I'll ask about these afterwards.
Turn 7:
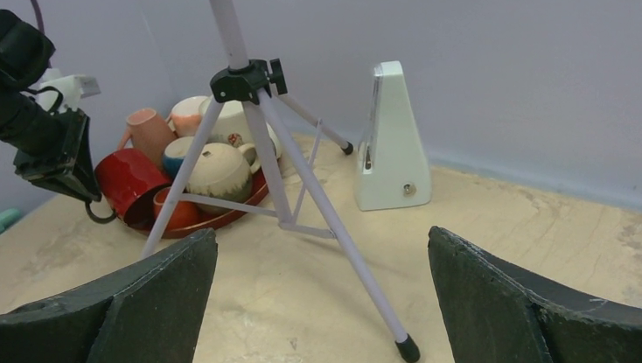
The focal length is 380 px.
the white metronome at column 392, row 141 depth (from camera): 49.4 cm.
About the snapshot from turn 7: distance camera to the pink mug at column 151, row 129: 64.7 cm.
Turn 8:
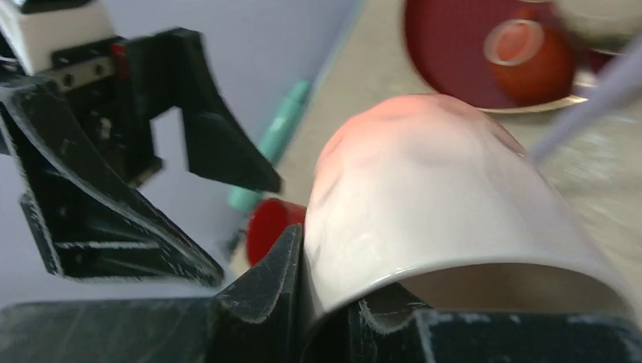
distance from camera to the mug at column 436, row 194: 9.3 cm.
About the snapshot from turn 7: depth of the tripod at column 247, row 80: 35.1 cm.
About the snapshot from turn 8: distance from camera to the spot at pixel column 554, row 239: 8.6 cm.
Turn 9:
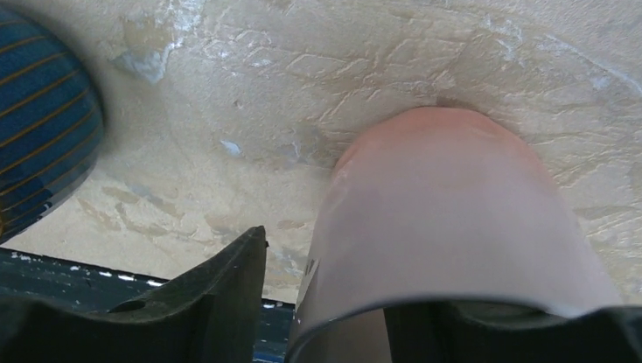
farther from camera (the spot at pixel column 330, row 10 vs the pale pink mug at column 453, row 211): The spot at pixel column 330, row 10.
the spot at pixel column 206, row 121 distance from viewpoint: 16.1 cm.
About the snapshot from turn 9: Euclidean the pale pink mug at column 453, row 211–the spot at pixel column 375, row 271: 2.6 cm.
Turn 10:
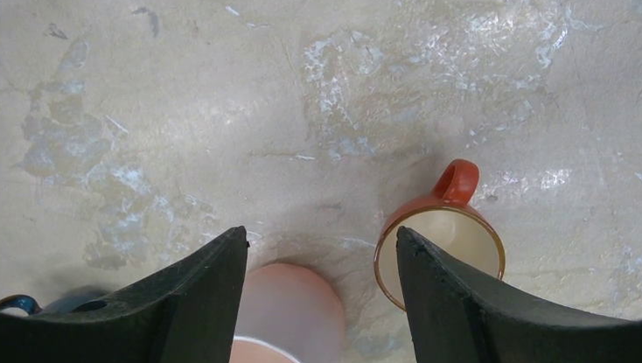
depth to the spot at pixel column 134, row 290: 8.5 cm.
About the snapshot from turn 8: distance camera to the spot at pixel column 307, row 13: 56.1 cm.
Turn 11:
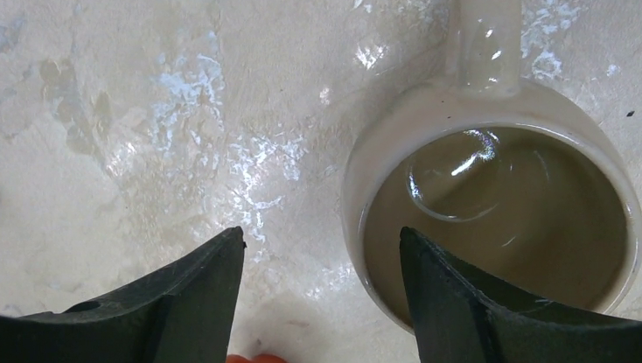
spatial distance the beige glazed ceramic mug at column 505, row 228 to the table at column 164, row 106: 19.2 cm.
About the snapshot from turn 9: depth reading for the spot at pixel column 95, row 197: 20.0 cm.
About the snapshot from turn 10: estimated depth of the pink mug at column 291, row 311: 20.9 cm.
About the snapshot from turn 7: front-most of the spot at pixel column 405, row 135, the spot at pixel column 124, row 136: The spot at pixel column 405, row 135.
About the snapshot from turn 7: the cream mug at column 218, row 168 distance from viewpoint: 54.4 cm.
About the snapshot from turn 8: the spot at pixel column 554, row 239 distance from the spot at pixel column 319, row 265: 5.5 cm.
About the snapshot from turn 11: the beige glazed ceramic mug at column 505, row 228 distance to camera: 17.2 cm.
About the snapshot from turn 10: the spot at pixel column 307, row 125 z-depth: 24.1 cm.
